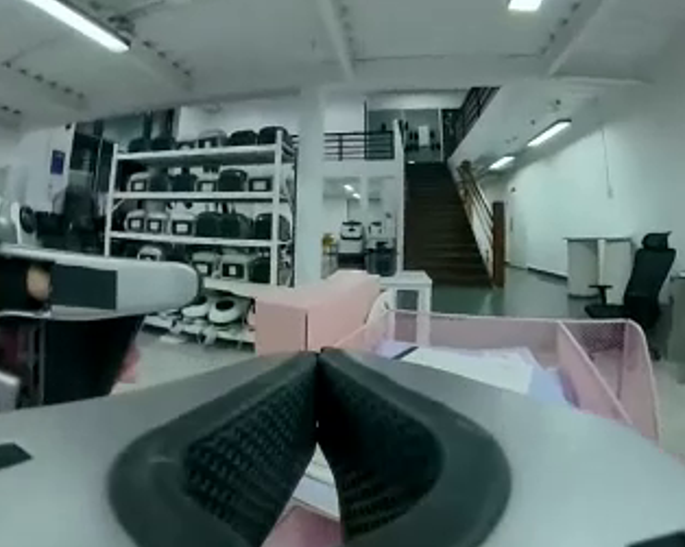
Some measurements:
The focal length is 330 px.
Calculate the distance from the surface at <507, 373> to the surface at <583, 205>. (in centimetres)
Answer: Somewhere around 474.6 cm.
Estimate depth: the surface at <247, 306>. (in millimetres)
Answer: Looks like 3090 mm.
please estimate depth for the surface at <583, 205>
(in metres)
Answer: The depth is 3.858 m.
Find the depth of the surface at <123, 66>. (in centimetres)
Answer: 272.7 cm from the camera.
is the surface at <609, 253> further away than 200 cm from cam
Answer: Yes
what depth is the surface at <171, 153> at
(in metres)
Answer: Looks like 3.004 m.
